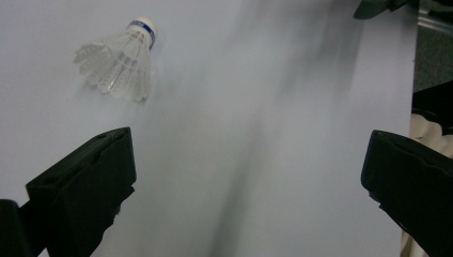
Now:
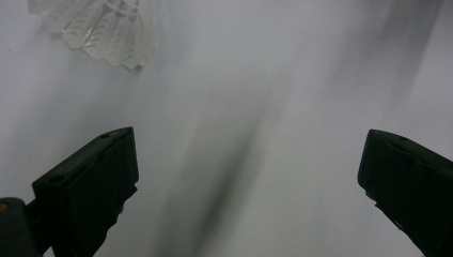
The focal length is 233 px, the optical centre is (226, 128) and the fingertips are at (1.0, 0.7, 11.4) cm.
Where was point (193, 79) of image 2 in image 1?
[181, 103]
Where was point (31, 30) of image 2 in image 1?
[79, 86]
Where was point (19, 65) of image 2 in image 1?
[71, 107]
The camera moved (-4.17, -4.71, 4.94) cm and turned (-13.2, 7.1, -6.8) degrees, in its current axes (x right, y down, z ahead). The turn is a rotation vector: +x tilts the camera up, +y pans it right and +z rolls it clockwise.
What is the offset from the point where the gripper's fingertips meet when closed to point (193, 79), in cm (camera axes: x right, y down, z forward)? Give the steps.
Match in image 1: (181, 103)
Lens distortion: small
Without the rotation = (181, 103) rotated by (13.2, -7.1, 6.8) degrees = (154, 37)
Disparity in y = 37 − 79 = -42 px
Pixels from centre = 37 − 128 = -91 px
Depth = (focal length × move down − pixels from centre × move ahead) / disparity = (233 × (-4.71) − (-91) × 4.94) / (-42) = (-1097.43 − (-449.54)) / (-42) = -647.89 / (-42) = 15.4 cm
Right of the camera = (x − centre x) × depth / focal length = (193 − 226) × 15.4 / 233 = -2.2 cm
Down from the camera = (y − centre y) × depth / focal length = (79 − 128) × 15.4 / 233 = -3.2 cm
From the fingertips = (right, down, depth) − fingertips = (-2.2, -3.2, 15.4) − (1.0, 0.7, 11.4) = (-3.2, -3.9, 4.0) cm
Between the fingers? no
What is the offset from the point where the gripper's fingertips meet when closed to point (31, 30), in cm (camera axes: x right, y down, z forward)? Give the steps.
Match in image 1: (79, 86)
Lens distortion: small
Without the rotation = (79, 86) rotated by (13.2, -7.1, 6.8) degrees = (30, -3)
Disparity in y = -3 − 30 = -33 px
Pixels from centre = -3 − 128 = -131 px
Depth = (focal length × move down − pixels from centre × move ahead) / disparity = (233 × (-4.71) − (-131) × 4.94) / (-33) = (-1097.43 − (-647.14)) / (-33) = -450.29 / (-33) = 13.6 cm
Right of the camera = (x − centre x) × depth / focal length = (31 − 226) × 13.6 / 233 = -11.4 cm
Down from the camera = (y − centre y) × depth / focal length = (30 − 128) × 13.6 / 233 = -5.7 cm
From the fingertips = (right, down, depth) − fingertips = (-11.4, -5.7, 13.6) − (1.0, 0.7, 11.4) = (-12.4, -6.4, 2.2) cm
Between the fingers? no
